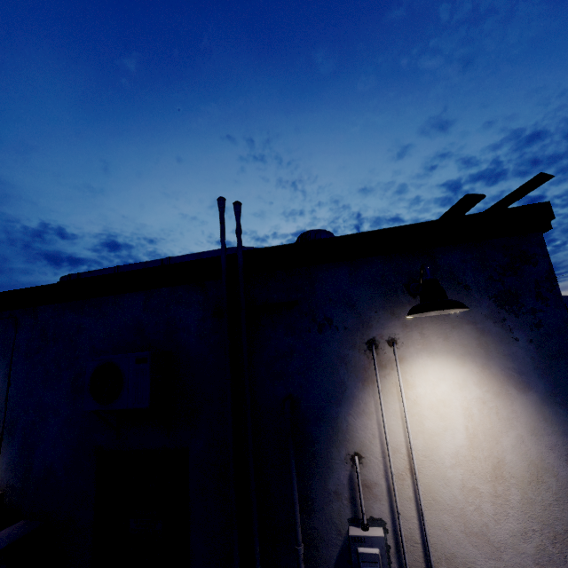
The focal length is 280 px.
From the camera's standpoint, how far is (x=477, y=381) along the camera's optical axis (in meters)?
2.57

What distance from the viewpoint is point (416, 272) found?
2877 millimetres

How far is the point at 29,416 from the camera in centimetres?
354

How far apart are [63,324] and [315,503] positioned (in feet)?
12.1

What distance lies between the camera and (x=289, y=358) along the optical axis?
9.77 feet

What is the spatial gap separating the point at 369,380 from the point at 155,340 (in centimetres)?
245

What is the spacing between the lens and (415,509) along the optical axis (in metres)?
2.47

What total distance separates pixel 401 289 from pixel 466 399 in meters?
1.13

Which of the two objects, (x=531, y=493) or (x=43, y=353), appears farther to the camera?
(x=43, y=353)

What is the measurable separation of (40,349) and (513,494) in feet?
17.5

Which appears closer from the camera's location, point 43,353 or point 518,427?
point 518,427

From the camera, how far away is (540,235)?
106 inches

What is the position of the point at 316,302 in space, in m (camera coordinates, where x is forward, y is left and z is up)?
(3.04, -0.35, -0.19)

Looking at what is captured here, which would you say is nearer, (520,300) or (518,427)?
(518,427)

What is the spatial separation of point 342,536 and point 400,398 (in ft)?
4.35

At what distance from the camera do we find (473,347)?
2629 mm

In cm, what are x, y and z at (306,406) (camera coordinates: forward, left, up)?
(285, -23, -123)

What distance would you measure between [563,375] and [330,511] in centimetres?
237

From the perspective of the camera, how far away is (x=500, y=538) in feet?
7.57

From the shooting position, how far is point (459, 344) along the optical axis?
8.73ft

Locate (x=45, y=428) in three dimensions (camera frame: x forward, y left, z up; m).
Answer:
(3.46, 2.90, -1.76)
